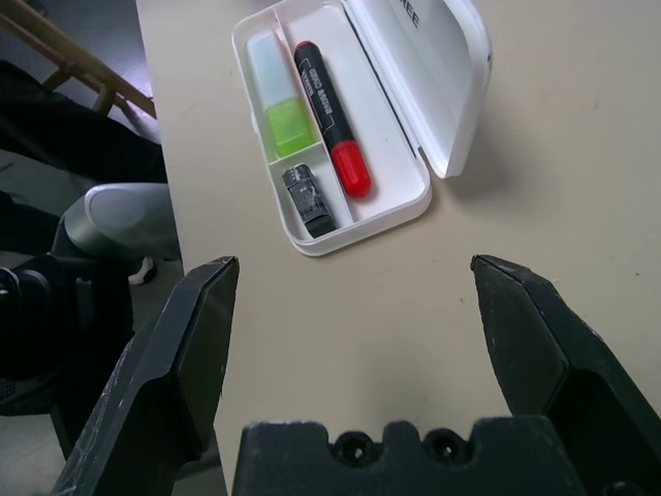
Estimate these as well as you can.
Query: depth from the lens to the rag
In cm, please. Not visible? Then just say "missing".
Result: missing
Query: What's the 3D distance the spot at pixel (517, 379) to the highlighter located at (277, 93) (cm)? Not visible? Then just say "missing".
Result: around 23.6 cm
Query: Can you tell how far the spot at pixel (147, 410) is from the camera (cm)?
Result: around 7.5 cm
